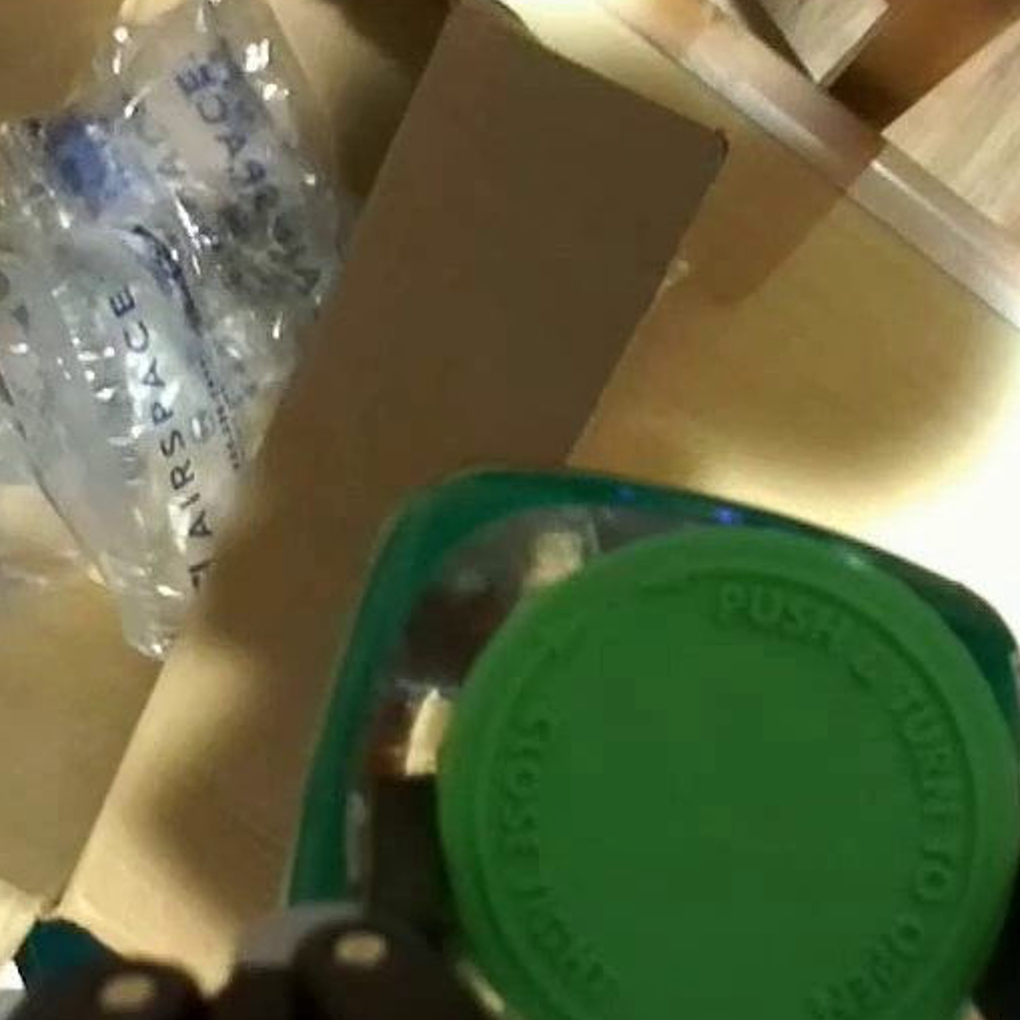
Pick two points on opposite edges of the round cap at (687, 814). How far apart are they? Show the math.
Physical size ≈ 5.6 cm
Opposite edges: (452, 710), (991, 949)
Size in the image = √((991 - 452)² + (949 - 710)²) = 590 px
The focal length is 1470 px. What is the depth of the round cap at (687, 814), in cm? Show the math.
Depth = focal length × physical size / size in the image = 1470 × 5.6 / 590 = 14.0 cm
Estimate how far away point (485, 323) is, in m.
0.38
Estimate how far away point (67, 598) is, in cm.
61.7
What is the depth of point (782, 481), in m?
0.63
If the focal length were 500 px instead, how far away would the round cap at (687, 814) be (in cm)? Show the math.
Depth = focal length × physical size / size in the image = 500 × 5.6 / 590 = 4.7 cm
